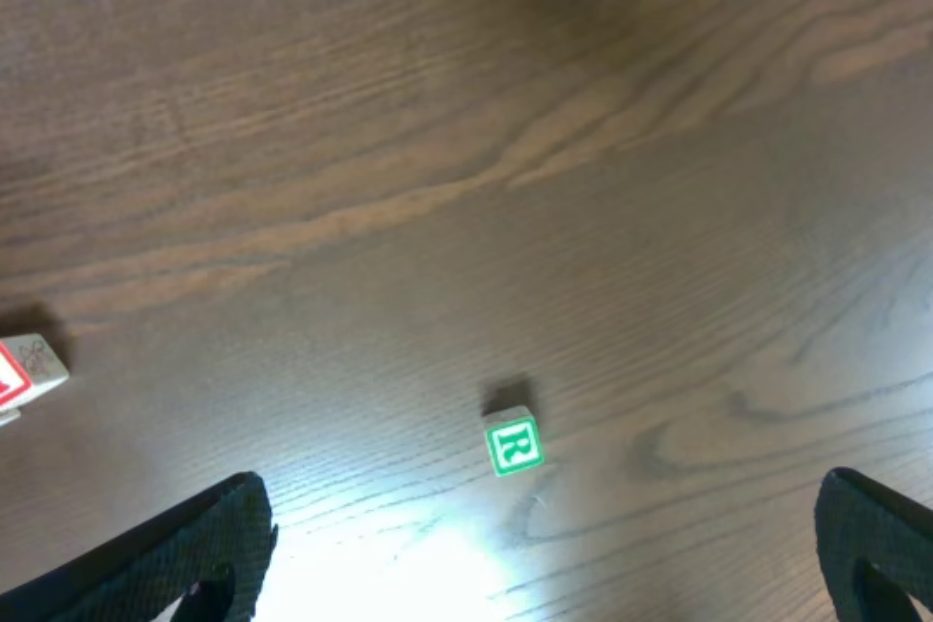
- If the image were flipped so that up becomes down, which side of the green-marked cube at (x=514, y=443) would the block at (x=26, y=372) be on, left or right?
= left
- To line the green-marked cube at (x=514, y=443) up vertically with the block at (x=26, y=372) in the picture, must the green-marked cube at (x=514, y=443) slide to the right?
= no
